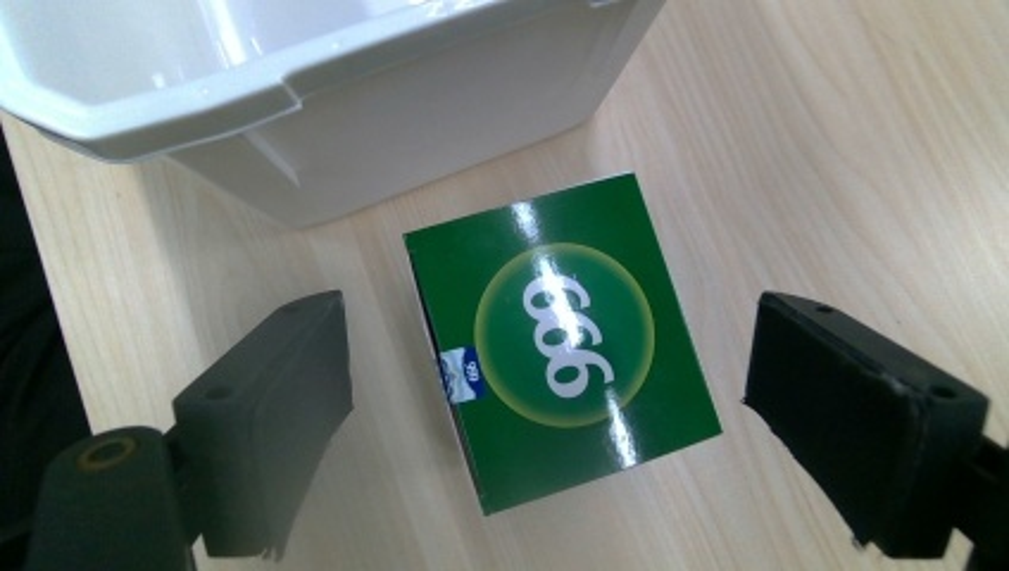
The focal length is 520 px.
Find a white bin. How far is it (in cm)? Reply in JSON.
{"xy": [324, 101], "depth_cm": 12.5}
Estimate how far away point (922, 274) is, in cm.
24.3
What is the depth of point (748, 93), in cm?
24.9
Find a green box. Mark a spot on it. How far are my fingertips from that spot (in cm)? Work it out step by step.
Where the fingertips would meet: pixel (544, 315), depth ≈ 11.2 cm
Green box: pixel (577, 391), depth ≈ 15.1 cm
Forward = object depth - fingertip depth = 15.1 - 11.2 = 3.9 cm
Right of the fingertips ≈ 1.3 cm
Down from the fingertips ≈ 2.5 cm
Straight-line distance = √(forward² + right² + down²) = √(3.9² + 1.3² + 2.5²) = 4.8 cm
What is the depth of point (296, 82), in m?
0.109
